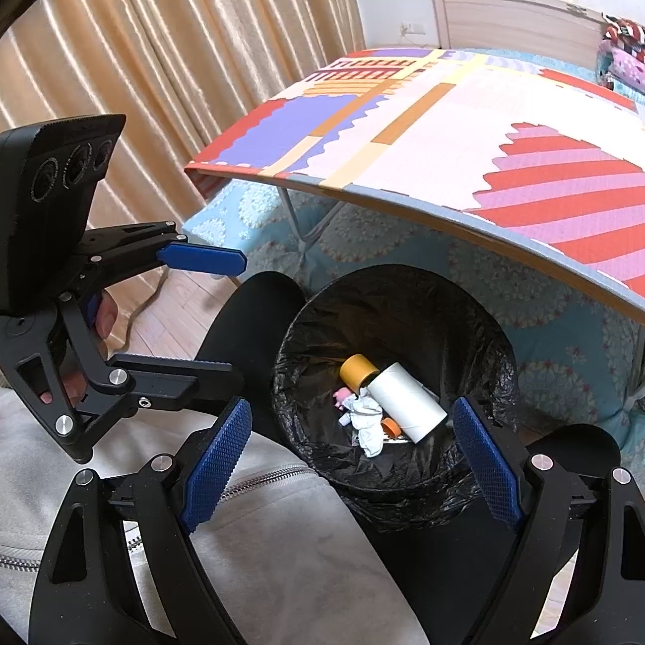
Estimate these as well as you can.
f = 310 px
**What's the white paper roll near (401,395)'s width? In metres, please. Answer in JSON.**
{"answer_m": 0.056}

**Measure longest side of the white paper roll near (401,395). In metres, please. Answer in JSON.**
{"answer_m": 0.098}

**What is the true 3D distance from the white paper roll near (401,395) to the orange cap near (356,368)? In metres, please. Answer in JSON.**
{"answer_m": 0.074}

